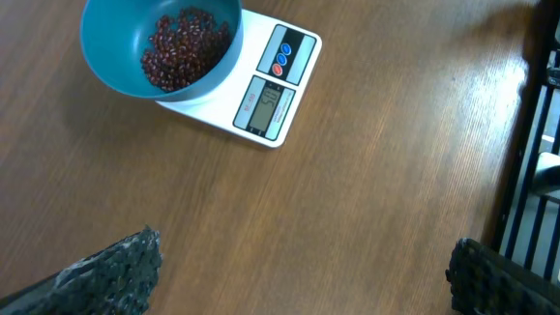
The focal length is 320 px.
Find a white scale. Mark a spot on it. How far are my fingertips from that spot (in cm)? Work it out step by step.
Where the fingertips would meet: at (307, 252), depth ≈ 9.5 cm
White scale: at (250, 106), depth ≈ 37.4 cm
Forward = object depth - fingertip depth = 37.4 - 9.5 = 27.9 cm
Right of the fingertips ≈ -7.1 cm
Down from the fingertips ≈ -7.5 cm
Distance = √(forward² + right² + down²) = √(27.9² + (-7.1)² + (-7.5)²) = 29.8 cm
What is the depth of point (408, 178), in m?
0.365
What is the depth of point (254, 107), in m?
0.375
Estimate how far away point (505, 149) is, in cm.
36.5
